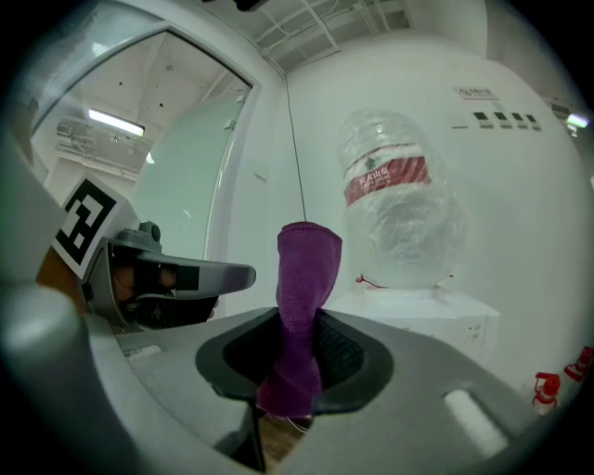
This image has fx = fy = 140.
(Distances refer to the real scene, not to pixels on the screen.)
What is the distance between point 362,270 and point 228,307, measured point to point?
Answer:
551 mm.
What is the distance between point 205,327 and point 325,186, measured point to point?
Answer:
617 mm.
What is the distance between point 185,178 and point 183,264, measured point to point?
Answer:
826 mm.
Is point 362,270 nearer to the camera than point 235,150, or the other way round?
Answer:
Point 362,270.
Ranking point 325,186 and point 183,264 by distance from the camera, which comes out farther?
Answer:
Point 325,186.
